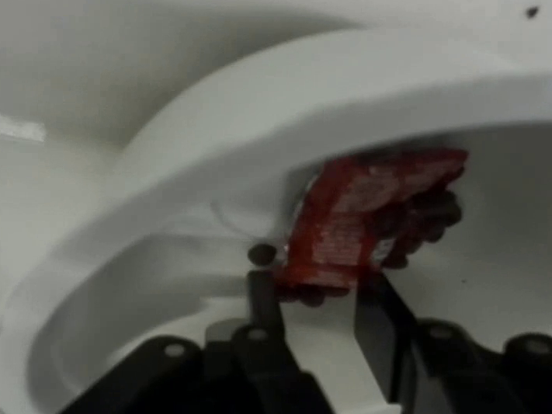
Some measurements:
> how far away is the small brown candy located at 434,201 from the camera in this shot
Roughly 138 millimetres
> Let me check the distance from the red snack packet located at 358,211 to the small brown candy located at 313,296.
Roughly 35 millimetres
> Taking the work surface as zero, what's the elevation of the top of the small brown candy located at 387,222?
Roughly 22 millimetres
